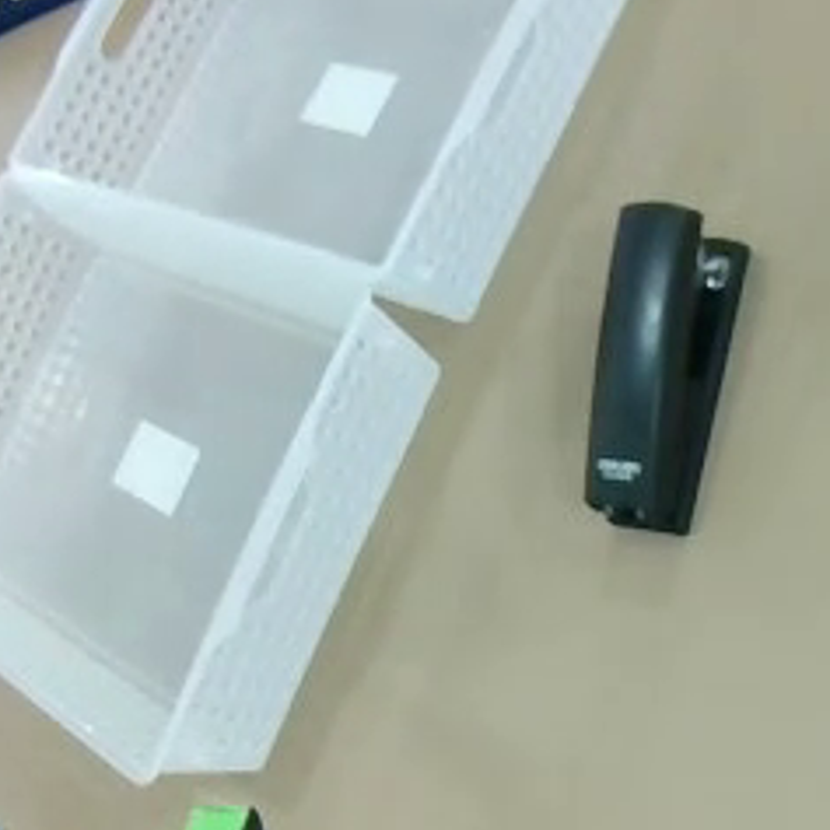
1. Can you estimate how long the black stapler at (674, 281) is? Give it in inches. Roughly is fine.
That's around 5 in.
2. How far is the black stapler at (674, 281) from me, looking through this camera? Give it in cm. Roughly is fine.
That's 45 cm.
